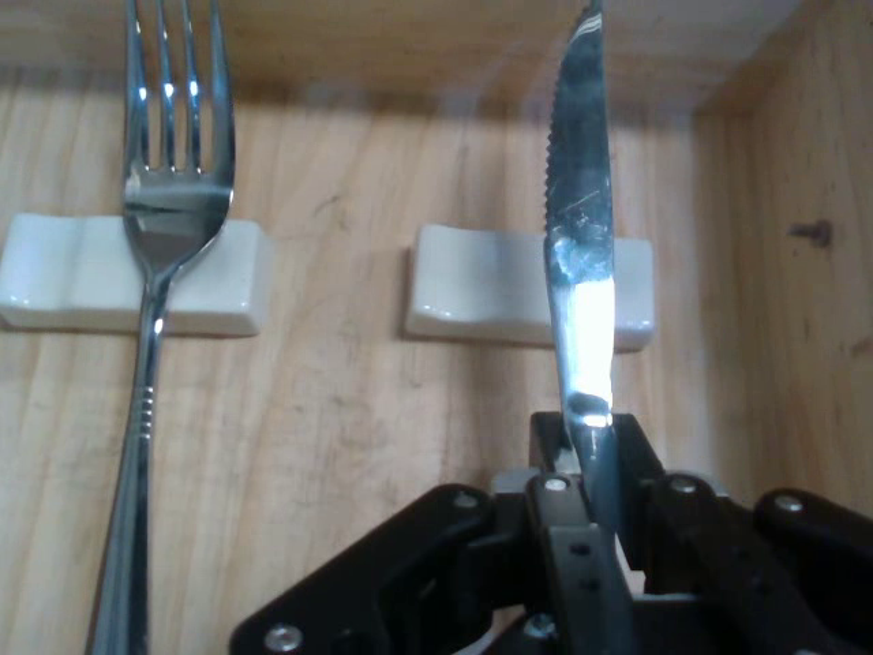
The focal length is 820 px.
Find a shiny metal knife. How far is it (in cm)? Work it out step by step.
Position in the image: (580, 280)
Opposite edges: (546, 265), (613, 264)
Size in the image = sqrt((613 - 546)**2 + (265 - 264)**2) = 67 px
True size ~ 1.4 cm
Distance from the camera = focal length * true size / size in the image = 820 * 1.4 / 67 = 17.1 cm
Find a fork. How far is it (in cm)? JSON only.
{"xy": [178, 205], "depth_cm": 24.6}
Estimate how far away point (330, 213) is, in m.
0.272
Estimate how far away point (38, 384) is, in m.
0.247
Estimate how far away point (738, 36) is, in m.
0.257
